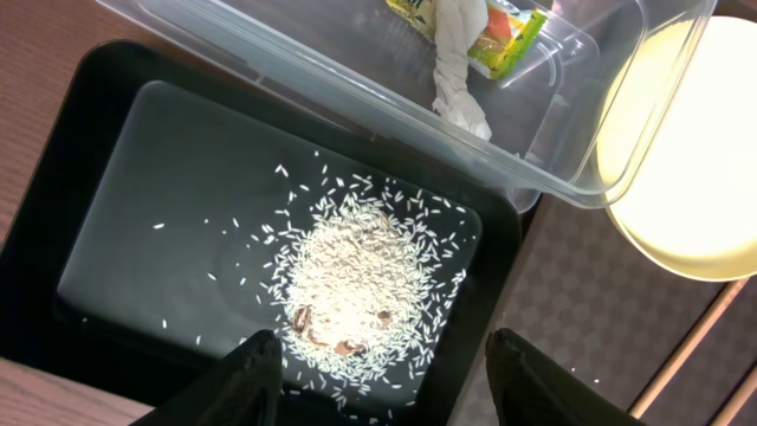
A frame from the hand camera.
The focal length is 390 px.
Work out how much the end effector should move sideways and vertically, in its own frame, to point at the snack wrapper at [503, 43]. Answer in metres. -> The gripper should go 0.082 m right and 0.062 m up.
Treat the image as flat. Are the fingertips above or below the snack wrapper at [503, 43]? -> The fingertips appear below the snack wrapper at [503, 43] in the image.
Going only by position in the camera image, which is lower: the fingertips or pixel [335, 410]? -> Pixel [335, 410] is lower in the camera image.
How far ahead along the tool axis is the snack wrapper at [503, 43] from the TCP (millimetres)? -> 210 mm more.
